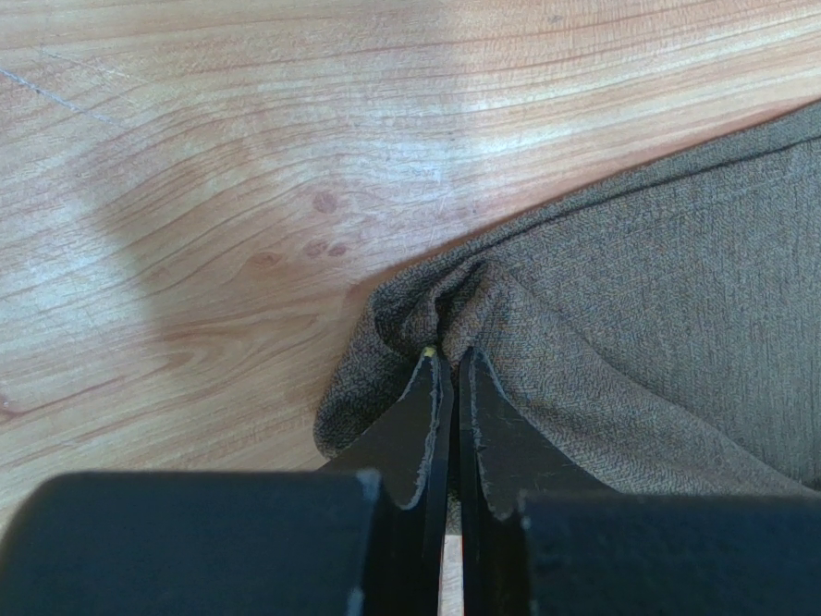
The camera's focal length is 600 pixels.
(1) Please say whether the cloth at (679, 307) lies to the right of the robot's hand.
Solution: yes
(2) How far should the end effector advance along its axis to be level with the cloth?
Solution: 3.6 cm
